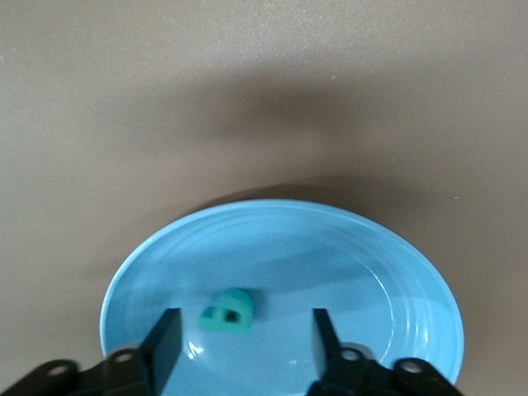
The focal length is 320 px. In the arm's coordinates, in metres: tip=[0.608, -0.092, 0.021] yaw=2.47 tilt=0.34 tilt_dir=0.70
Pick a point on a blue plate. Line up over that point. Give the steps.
Blue plate: at (396, 281)
Where the gripper would land: (250, 298)
Offset right in the picture ~ 0.079 m
Offset up in the picture ~ 0.014 m
Picture right, in the arm's axes = (cos(yaw), sin(yaw)) = (cos(2.47), sin(2.47)) = (-0.783, 0.622)
Picture up, in the arm's axes = (-sin(yaw), cos(yaw)) = (-0.622, -0.783)
Move = offset right * picture right + offset up * picture up = 0.079 * (-0.783, 0.622) + 0.014 * (-0.622, -0.783) = (-0.071, 0.038) m
Target = tip + move = (0.608, -0.092) + (-0.071, 0.038) = (0.537, -0.054) m
Length of the move = sqrt((-0.071)**2 + 0.038**2) = 0.081 m
Lined up before moving (within 0.02 m)? 0.081 >= 0.02, so no
